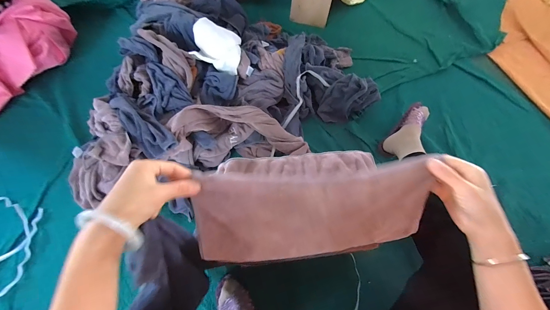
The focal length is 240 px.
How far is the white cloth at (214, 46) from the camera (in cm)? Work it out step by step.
Edge pixels: (192, 30), (240, 55)
Actual size ≈ 17.3 cm
Size in pixels = √((240 − 192)² + (55 − 30)²) = 54 px
Distance = focal length × actual size ÷ size in pixels = 240 × 17.3 ÷ 54 = 76.9 cm
